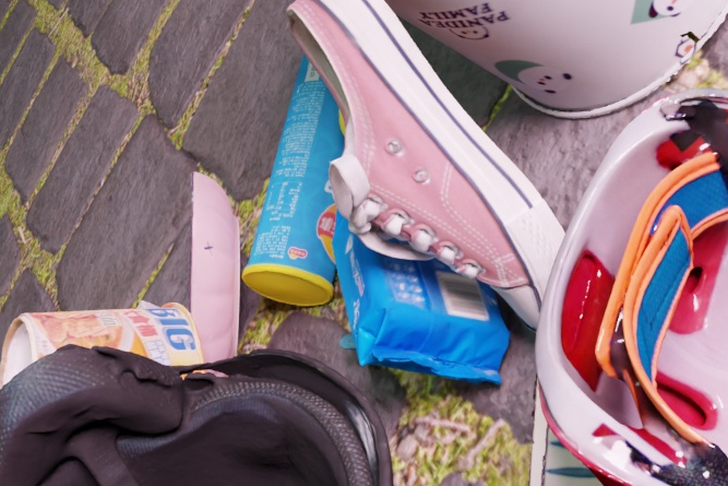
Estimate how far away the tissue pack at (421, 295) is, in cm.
63.7
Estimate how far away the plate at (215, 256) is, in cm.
82.0
